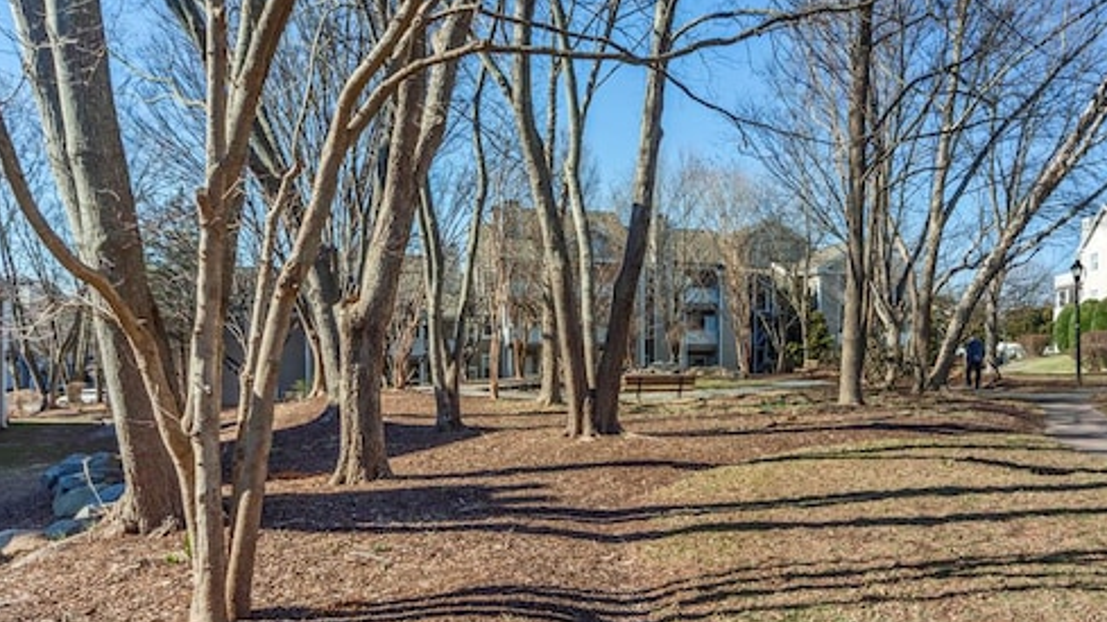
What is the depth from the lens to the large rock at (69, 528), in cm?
602.9
